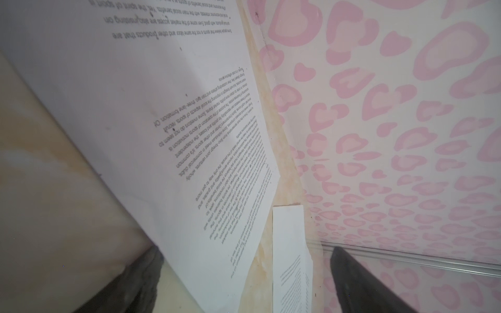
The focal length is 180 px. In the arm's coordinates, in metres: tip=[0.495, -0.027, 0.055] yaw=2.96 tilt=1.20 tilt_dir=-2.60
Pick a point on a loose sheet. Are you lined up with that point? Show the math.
Loose sheet: pixel (162, 108)
Where the gripper would land if it went straight down: (182, 247)
Offset right in the picture ≈ -0.023 m
Offset up in the picture ≈ 0.080 m
Picture right, in the arm's axes = (cos(yaw), sin(yaw)) = (cos(2.96), sin(2.96)) = (-0.984, 0.181)
Picture up, in the arm's axes = (-sin(yaw), cos(yaw)) = (-0.181, -0.984)
Move = offset right · picture right + offset up · picture up = -0.023 · (-0.984, 0.181) + 0.080 · (-0.181, -0.984) = (0.008, -0.083) m
New position = tip + move = (0.495, -0.027) + (0.008, -0.083) = (0.503, -0.110) m
Distance to move = √(0.008² + (-0.083)²) = 0.083 m
Lined up (within 0.02 m)? 0.083 ≥ 0.02, so no
